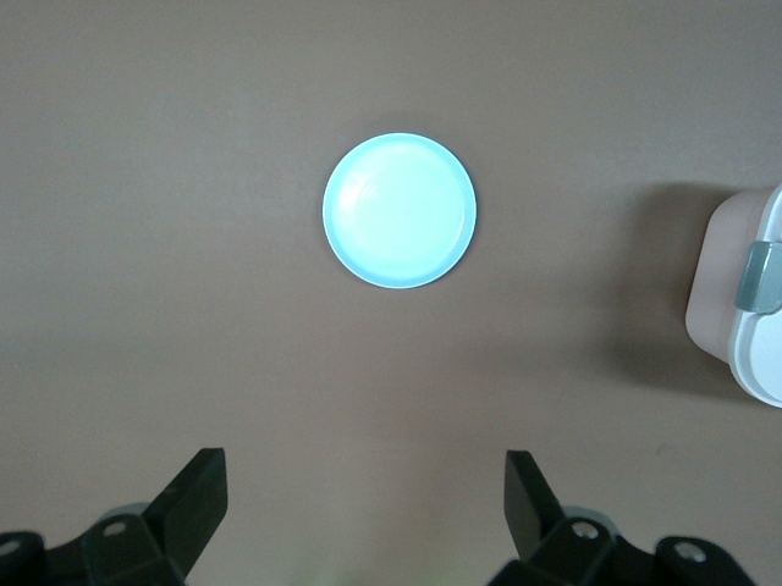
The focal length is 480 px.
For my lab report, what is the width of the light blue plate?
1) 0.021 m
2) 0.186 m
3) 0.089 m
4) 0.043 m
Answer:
2) 0.186 m
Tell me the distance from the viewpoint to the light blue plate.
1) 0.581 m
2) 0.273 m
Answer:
1) 0.581 m
